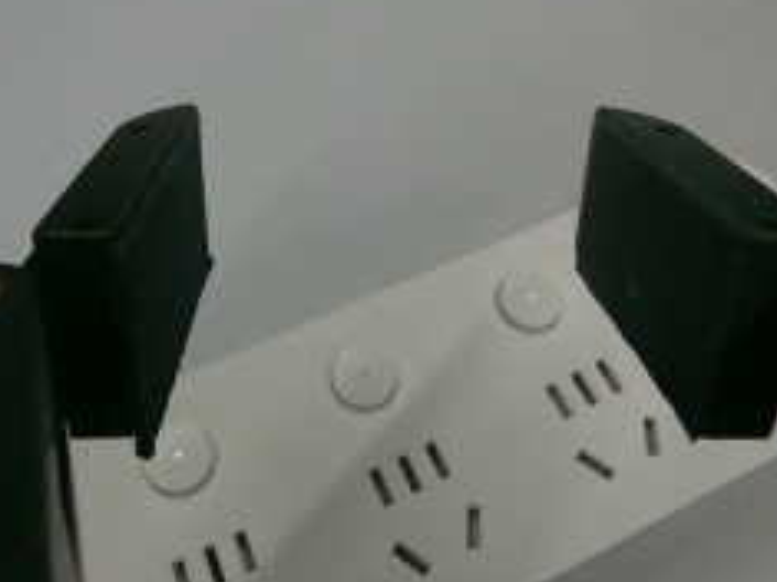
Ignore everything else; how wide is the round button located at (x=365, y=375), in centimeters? About 1.4 cm.
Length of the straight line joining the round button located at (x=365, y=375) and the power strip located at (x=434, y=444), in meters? Estimated: 0.020 m.
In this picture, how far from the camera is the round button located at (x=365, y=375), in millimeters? Roughly 157 mm.
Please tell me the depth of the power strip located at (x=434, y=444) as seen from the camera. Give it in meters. About 0.150 m from the camera.
